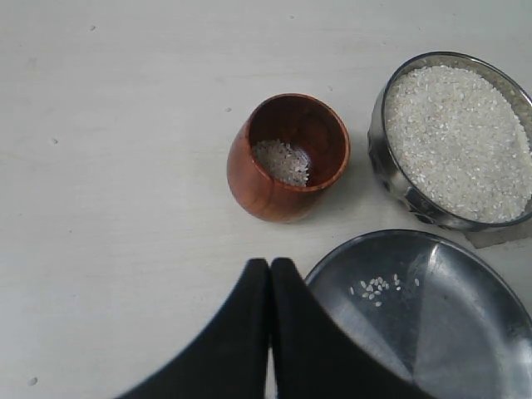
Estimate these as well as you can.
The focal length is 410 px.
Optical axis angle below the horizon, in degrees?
Roughly 67 deg.
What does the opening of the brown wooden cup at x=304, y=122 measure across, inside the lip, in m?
Roughly 0.063 m.
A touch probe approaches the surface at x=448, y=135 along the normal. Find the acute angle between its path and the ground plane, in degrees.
Roughly 84 deg.
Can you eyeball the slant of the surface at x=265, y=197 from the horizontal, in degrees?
Roughly 84 deg.
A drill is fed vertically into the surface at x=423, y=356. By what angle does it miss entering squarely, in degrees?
Roughly 2 deg.
